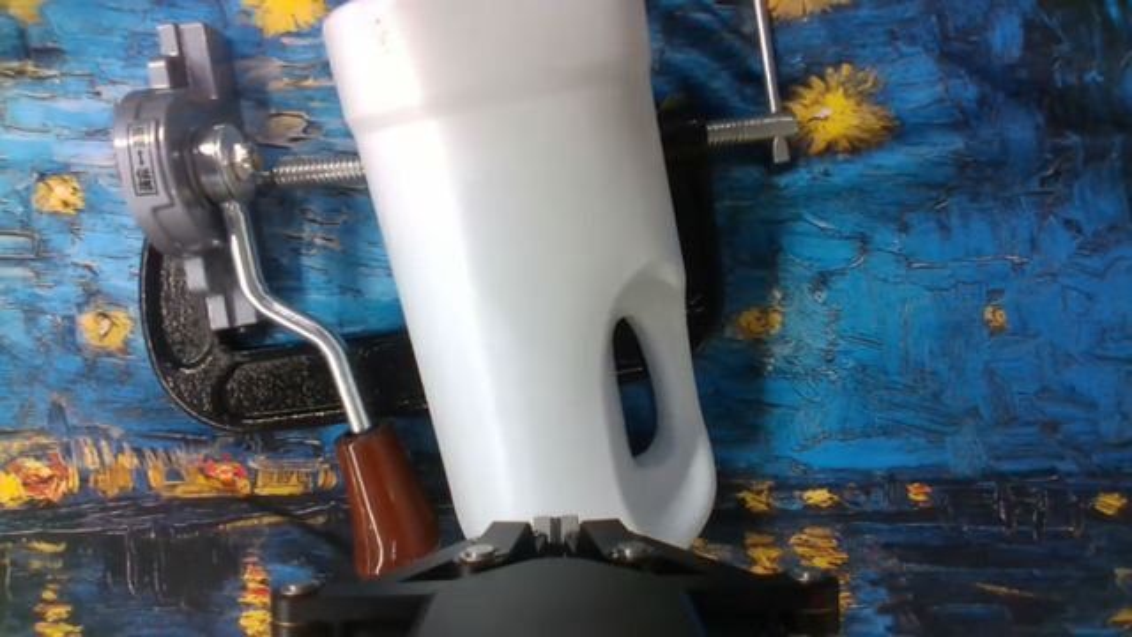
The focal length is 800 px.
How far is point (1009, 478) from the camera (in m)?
0.426
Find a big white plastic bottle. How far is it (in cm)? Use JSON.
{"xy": [497, 91], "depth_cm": 29.5}
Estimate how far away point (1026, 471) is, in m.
0.426
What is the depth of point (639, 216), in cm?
32.4
